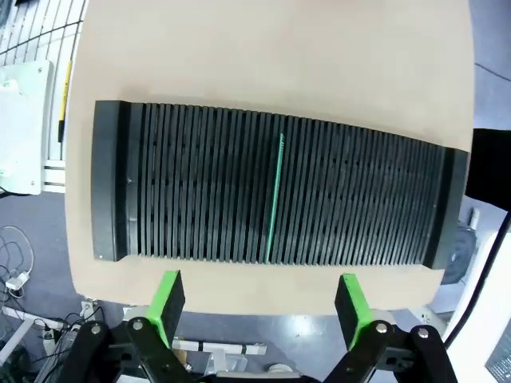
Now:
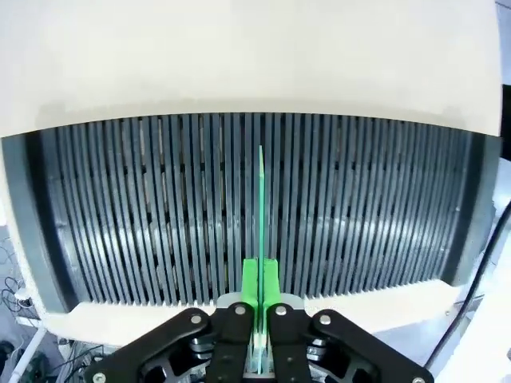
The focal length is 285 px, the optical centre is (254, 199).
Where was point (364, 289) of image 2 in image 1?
[361, 263]
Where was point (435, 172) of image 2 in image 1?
[417, 174]
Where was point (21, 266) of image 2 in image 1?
[68, 222]
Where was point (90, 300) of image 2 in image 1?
[138, 253]
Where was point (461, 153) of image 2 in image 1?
[437, 162]
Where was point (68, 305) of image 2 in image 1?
[117, 254]
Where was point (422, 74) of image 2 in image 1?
[410, 103]
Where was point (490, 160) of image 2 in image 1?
[460, 168]
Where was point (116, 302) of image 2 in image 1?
[163, 255]
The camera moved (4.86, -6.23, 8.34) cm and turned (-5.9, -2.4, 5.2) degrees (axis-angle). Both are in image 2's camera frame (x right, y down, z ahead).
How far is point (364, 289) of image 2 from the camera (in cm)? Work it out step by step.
Same point in image 1: (361, 263)
Lens distortion: too large to triangulate
Depth by eye ≈ 28.1 cm
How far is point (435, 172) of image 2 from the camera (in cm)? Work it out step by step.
Same point in image 1: (417, 174)
Lens distortion: too large to triangulate
Depth by eye ≈ 24.6 cm
